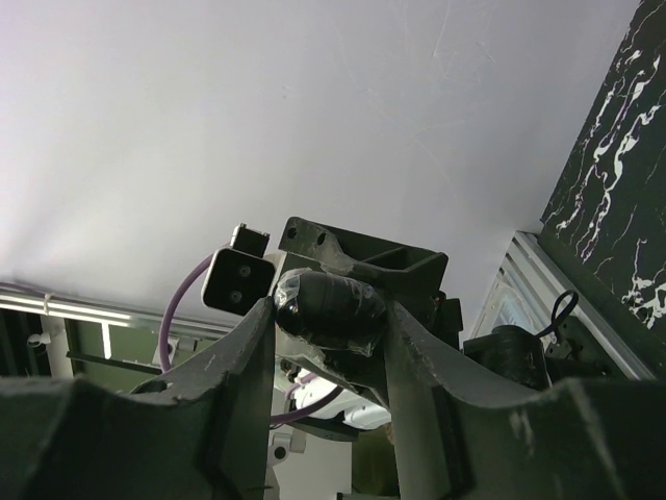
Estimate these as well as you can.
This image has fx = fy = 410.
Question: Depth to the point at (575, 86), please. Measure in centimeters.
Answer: 55.6 centimeters

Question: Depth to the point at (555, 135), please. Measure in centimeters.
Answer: 59.1 centimeters

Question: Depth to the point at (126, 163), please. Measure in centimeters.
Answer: 64.0 centimeters

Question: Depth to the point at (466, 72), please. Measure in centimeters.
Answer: 55.9 centimeters

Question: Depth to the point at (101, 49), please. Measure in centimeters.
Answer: 55.8 centimeters

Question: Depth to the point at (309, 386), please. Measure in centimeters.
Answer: 48.4 centimeters

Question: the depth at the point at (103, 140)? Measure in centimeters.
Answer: 62.2 centimeters

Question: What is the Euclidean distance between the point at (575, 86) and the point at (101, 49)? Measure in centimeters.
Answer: 65.7 centimeters

